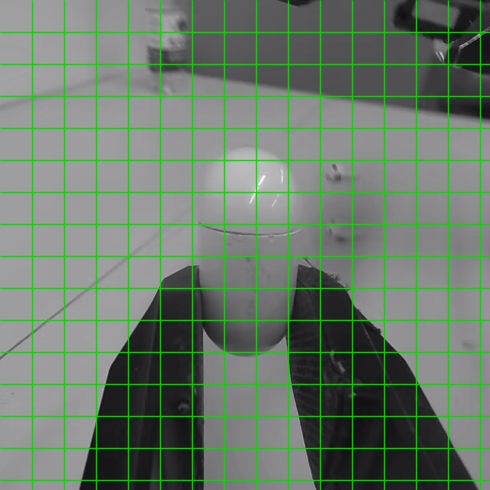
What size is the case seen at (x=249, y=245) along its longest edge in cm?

4.3 centimetres

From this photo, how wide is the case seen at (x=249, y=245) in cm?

2.0 centimetres

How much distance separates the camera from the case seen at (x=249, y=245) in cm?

7.5 centimetres

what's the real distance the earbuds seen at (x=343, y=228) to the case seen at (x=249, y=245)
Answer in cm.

26.9 centimetres

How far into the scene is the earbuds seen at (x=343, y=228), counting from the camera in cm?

32.4 centimetres

